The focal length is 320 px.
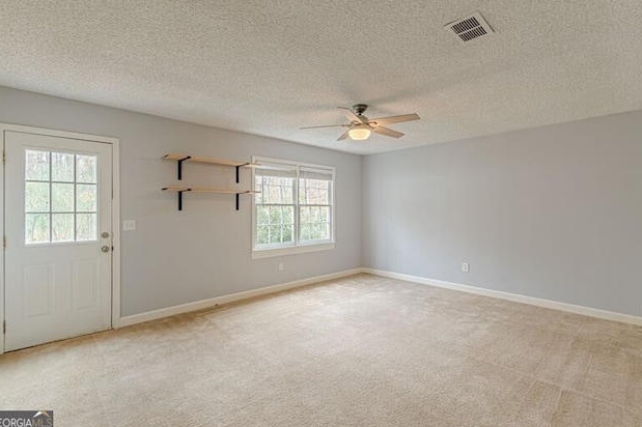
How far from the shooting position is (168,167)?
411 centimetres

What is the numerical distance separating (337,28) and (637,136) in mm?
4046

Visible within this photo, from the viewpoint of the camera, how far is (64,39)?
2.23m

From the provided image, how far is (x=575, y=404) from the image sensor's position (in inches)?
87.9

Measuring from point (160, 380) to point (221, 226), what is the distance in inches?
94.3

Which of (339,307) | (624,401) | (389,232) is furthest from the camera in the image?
(389,232)

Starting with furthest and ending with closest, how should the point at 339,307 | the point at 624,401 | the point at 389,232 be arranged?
the point at 389,232
the point at 339,307
the point at 624,401

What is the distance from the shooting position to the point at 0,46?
7.54 feet

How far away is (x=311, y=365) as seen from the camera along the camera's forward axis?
9.18ft

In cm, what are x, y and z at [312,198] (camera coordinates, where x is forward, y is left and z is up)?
(600, 16, 28)

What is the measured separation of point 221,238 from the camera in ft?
15.2

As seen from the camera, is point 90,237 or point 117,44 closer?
point 117,44

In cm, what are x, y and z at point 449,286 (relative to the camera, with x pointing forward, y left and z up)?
(546, -220, -125)

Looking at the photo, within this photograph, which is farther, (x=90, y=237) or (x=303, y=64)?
(x=90, y=237)

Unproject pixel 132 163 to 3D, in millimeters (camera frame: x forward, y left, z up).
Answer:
(3819, 2269, 605)

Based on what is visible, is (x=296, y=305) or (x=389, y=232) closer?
(x=296, y=305)

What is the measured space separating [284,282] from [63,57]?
4.04 metres

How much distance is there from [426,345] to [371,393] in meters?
1.07

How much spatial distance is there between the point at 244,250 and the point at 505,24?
162 inches

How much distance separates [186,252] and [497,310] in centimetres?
426

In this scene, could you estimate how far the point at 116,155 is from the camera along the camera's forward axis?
3.71 m

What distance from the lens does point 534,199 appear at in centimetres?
459

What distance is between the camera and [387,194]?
21.1ft
